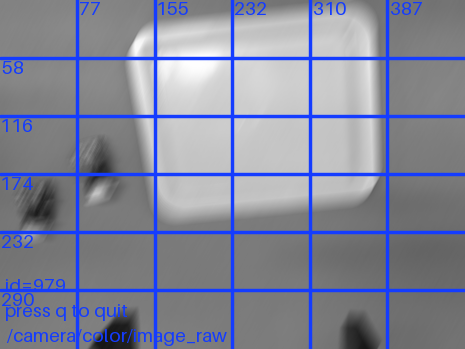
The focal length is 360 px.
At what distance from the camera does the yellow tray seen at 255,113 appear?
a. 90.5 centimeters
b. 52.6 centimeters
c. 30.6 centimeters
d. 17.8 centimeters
b. 52.6 centimeters
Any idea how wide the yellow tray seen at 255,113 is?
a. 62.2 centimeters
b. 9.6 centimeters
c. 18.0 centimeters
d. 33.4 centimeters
d. 33.4 centimeters
